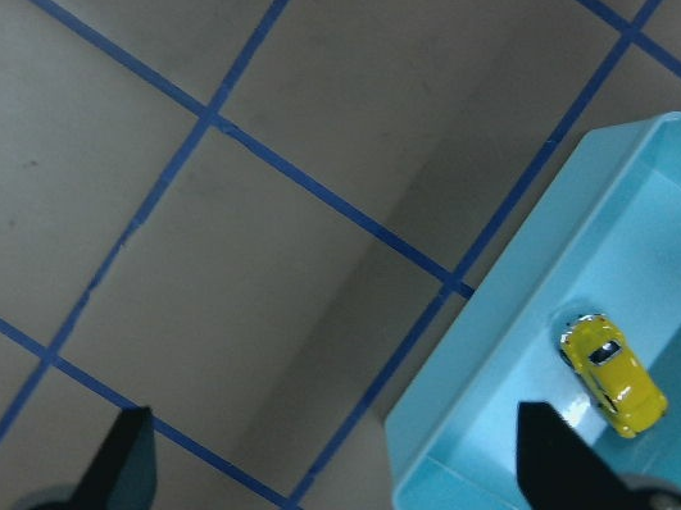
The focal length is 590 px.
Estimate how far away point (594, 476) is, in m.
0.111
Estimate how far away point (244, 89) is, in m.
0.469
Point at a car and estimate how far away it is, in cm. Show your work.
Pixel: (594, 346)
Opposite edges: (575, 320), (649, 426)
Apparent size = sqrt((649 - 575)^2 + (426 - 320)^2) = 129 px
Actual size ≈ 9.8 cm
Distance from the camera = focal length * actual size / apparent size = 590 * 9.8 / 129 = 44.8 cm
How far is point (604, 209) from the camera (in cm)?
47.7
